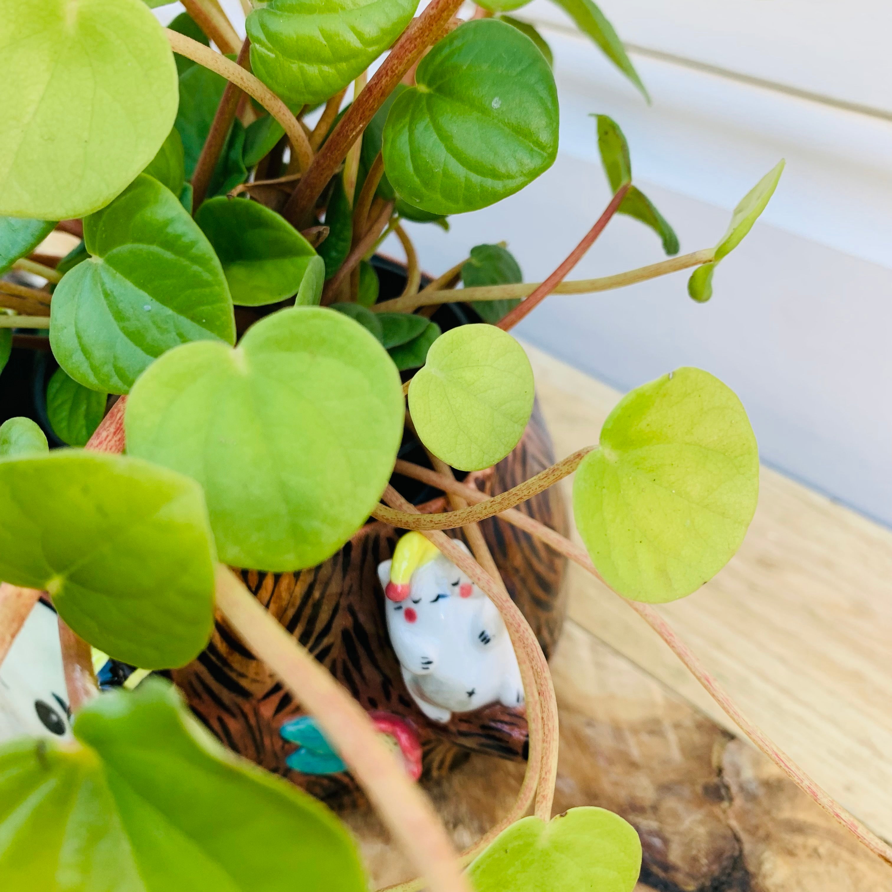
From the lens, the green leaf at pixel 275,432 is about 15 centimetres away.
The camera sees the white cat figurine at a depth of 21 centimetres.
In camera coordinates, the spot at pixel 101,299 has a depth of 17 centimetres.
